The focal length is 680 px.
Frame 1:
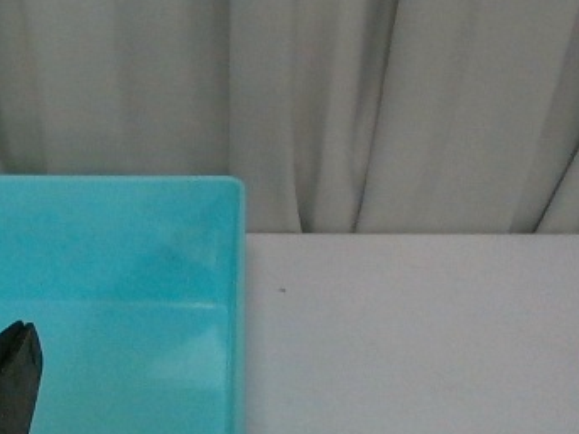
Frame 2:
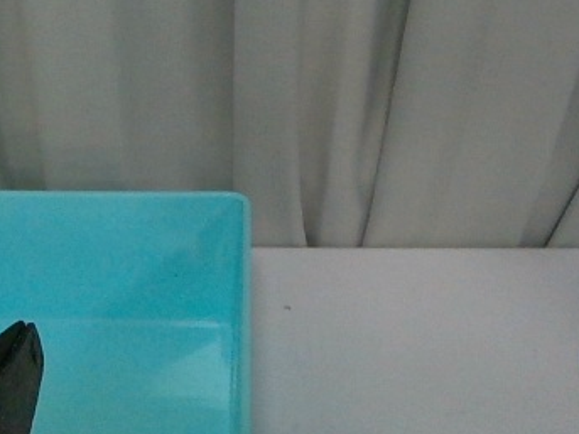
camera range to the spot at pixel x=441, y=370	452 mm
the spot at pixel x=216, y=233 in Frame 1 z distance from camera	429 mm
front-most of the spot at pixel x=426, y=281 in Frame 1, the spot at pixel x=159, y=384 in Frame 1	The spot at pixel x=159, y=384 in Frame 1
